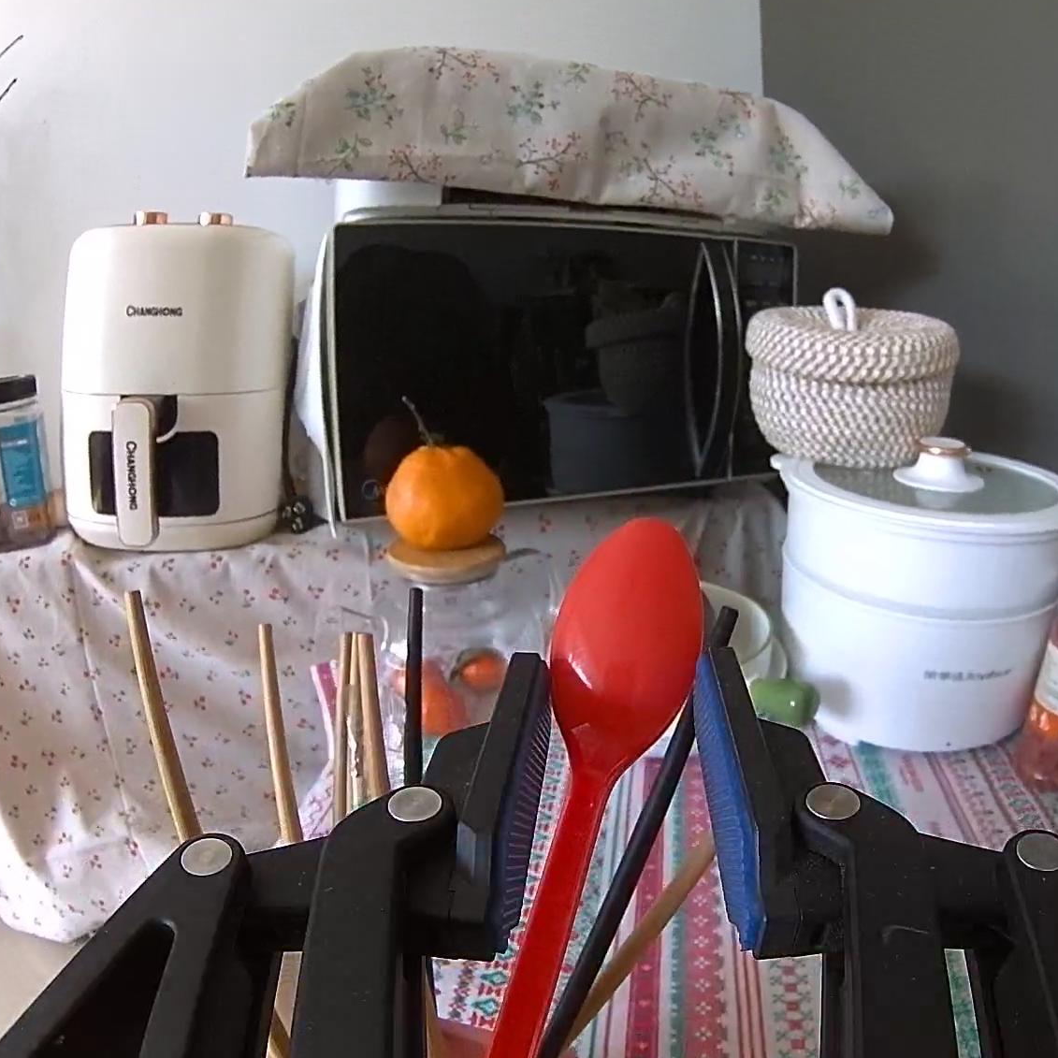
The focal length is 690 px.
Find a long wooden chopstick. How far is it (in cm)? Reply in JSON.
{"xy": [597, 995], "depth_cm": 13.9}
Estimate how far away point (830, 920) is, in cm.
6.3
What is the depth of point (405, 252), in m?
0.511
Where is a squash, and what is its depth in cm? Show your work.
Location: (445, 500)
Endpoints: (397, 533), (464, 447)
Size in pixels = sqrt((464 - 397)**2 + (533 - 447)**2) = 109 px
True size ~ 7.5 cm
Depth = focal length * true size / size in pixels = 690 * 7.5 / 109 = 47.5 cm
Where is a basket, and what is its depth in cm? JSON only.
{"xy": [846, 383], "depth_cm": 46.8}
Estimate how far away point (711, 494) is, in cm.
74.1
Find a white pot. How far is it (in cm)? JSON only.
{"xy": [903, 678], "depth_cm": 41.3}
